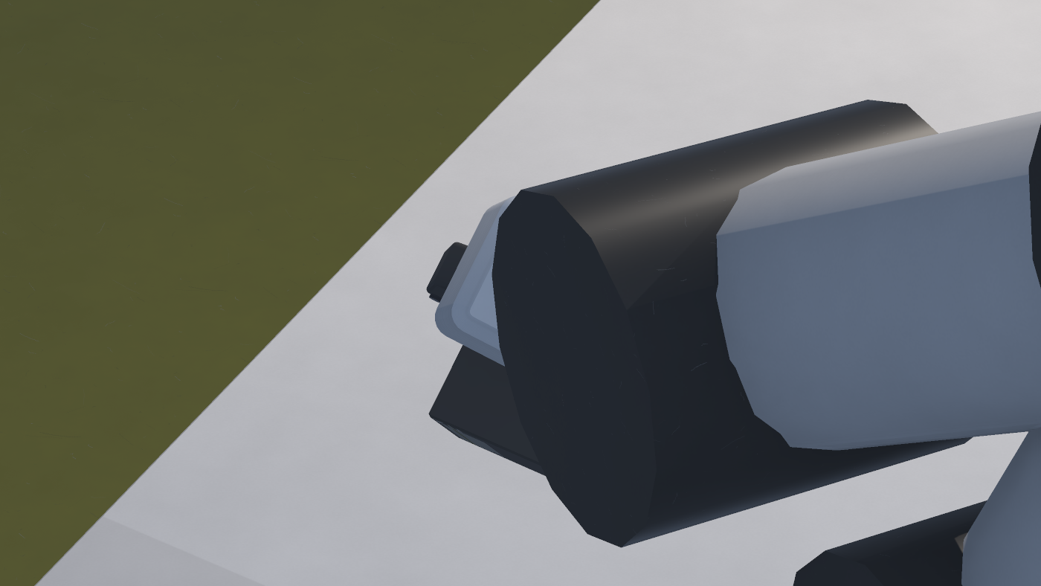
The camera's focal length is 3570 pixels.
How far off is pixel (984, 102) from whoever took this picture? Give it in feet.
5.3 feet

how much behind pixel (517, 451) is pixel (354, 150)
Give it in feet.
5.4 feet

What's the z-distance of pixel (521, 433) from the camera? Give it in feet.
4.0 feet

Pixel (508, 421) and pixel (50, 361): which one is nearer to the camera?
pixel (508, 421)

How far does pixel (354, 150) sit from pixel (521, 433)? Give it in feet.
5.4 feet

I need to know: is pixel (880, 58) over 4 feet from the camera?
yes

